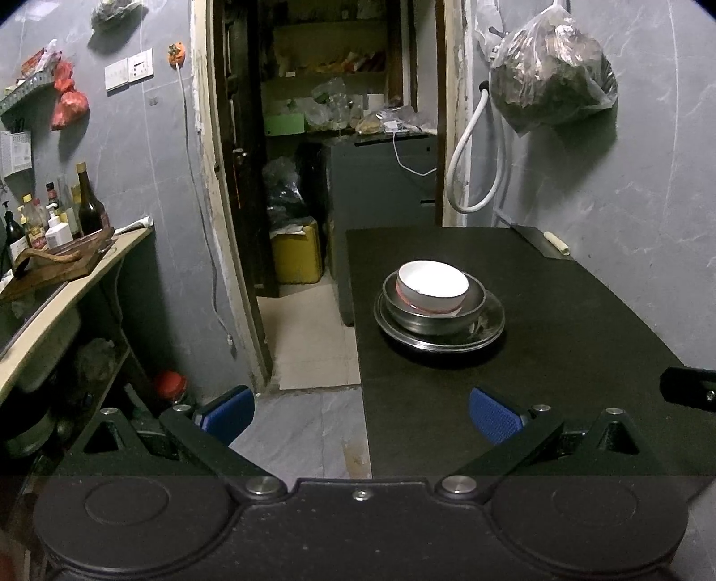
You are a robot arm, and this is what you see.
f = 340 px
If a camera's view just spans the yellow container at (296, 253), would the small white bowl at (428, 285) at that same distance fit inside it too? Yes
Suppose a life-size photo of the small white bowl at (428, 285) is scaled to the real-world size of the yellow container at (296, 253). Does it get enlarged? Yes
